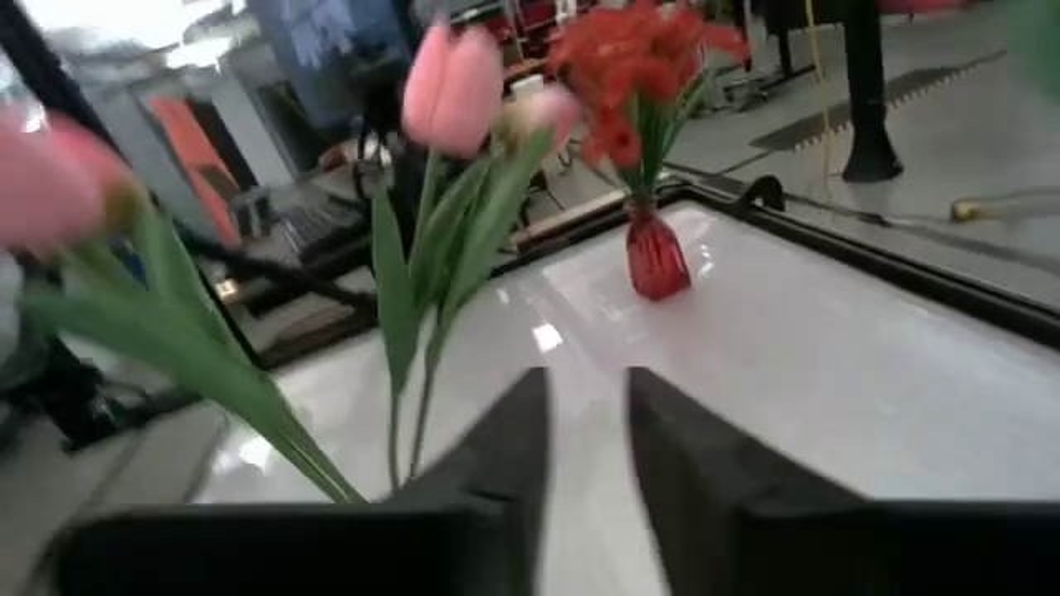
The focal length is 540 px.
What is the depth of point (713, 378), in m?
0.471
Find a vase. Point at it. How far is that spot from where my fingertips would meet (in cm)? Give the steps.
Where the fingertips would meet: at (589, 393), depth ≈ 10.9 cm
Vase: at (660, 278), depth ≈ 61.3 cm
Forward = object depth − fingertip depth = 61.3 − 10.9 = 50.4 cm
Right of the fingertips ≈ 13.0 cm
Down from the fingertips ≈ -4.4 cm
Total distance = √(forward² + right² + down²) = √(50.4² + 13.0² + (-4.4)²) = 52.2 cm
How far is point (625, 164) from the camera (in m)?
0.546
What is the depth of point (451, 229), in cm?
23.9
